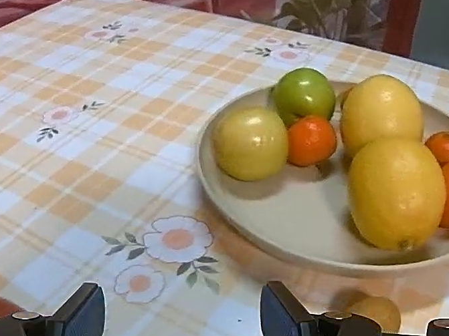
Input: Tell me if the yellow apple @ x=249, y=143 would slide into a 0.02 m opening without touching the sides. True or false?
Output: false
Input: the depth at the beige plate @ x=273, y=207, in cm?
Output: 29.4
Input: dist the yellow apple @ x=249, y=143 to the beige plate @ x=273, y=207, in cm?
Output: 4.0
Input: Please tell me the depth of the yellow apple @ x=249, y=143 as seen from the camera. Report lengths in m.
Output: 0.292
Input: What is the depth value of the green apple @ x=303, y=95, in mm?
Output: 329
